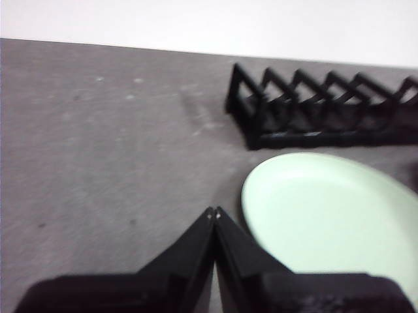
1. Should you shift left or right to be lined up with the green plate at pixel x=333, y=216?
Right.
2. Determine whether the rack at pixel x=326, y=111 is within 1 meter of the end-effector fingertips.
Yes.
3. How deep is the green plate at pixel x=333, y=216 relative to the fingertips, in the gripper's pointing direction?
Roughly 0.163 meters.
